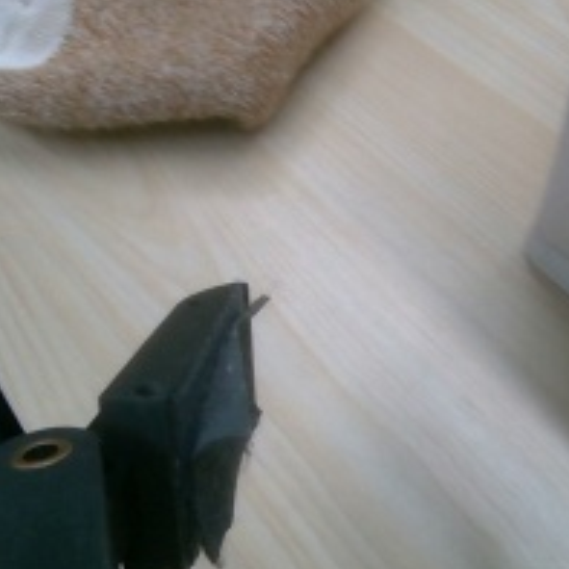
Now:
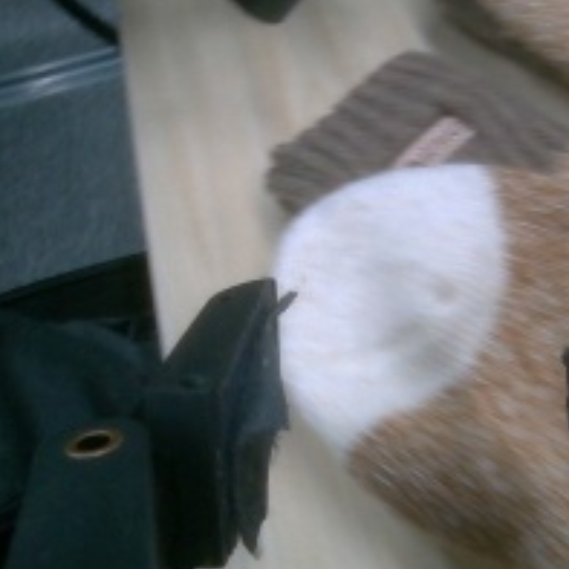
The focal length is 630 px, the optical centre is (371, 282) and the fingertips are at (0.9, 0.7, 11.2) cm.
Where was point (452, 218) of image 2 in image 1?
out of view
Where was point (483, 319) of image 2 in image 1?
[59, 13]
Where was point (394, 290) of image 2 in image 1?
out of view
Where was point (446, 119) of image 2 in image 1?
out of view
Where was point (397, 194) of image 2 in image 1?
out of view
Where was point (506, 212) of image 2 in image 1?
out of view
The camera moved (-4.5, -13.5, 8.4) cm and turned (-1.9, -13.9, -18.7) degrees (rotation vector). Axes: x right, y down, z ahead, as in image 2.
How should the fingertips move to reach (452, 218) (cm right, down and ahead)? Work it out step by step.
Same point in image 1: out of view, so can't triangulate
Depth by eye ≈ 16.1 cm
Right of the camera = (x − centre x) × depth ÷ focal length = (452 − 371) × 16.1 ÷ 630 = 2.1 cm
Down from the camera = (y − centre y) × depth ÷ focal length = (218 − 282) × 16.1 ÷ 630 = -1.6 cm
Offset = (right, down, depth) − fingertips = (2.1, -1.6, 16.1) − (0.9, 0.7, 11.2) = (1.2, -2.3, 4.9) cm
Between the fingers? no
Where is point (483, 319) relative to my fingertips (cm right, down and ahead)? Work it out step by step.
Same point in image 1: (59, 13)
Lens distortion: small
Corrected for the turn = (59, 13) rotated by (1.9, 13.9, 18.7) degrees = (323, -51)
Disparity in y = -51 − 319 = -370 px
Pixels from centre = -51 − 282 = -333 px
Depth = (focal length × move down − pixels from centre × move ahead) ÷ disparity = (630 × (-13.5) − (-333) × 8.4) ÷ (-370) = (-8505 − (-2797.2)) ÷ (-370) = -5707.8 ÷ (-370) = 15.4 cm
Right of the camera = (x − centre x) × depth ÷ focal length = (483 − 371) × 15.4 ÷ 630 = 2.7 cm
Down from the camera = (y − centre y) × depth ÷ focal length = (319 − 282) × 15.4 ÷ 630 = 0.9 cm
Offset = (right, down, depth) − fingertips = (2.7, 0.9, 15.4) − (0.9, 0.7, 11.2) = (1.8, 0.2, 4.2) cm
Between the fingers? no
